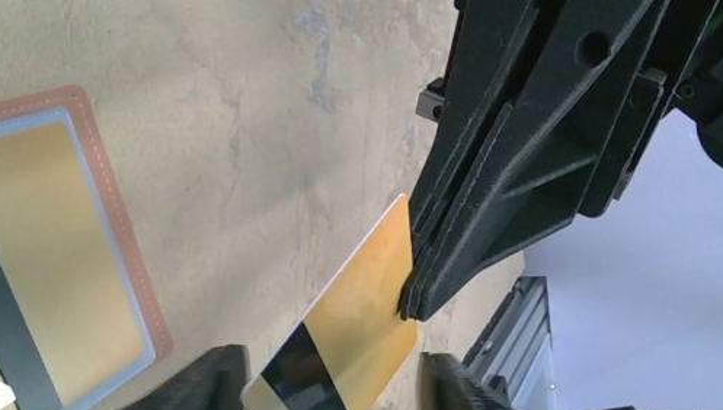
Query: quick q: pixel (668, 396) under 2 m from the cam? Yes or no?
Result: Yes
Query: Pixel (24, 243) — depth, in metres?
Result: Approx. 0.193 m
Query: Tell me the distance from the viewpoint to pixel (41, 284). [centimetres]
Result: Approx. 20.0 cm
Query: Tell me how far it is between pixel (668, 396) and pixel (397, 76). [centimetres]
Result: Approx. 54.9 cm
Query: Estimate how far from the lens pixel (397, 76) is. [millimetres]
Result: Approx. 438 mm
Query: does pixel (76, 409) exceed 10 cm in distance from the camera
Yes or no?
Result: Yes
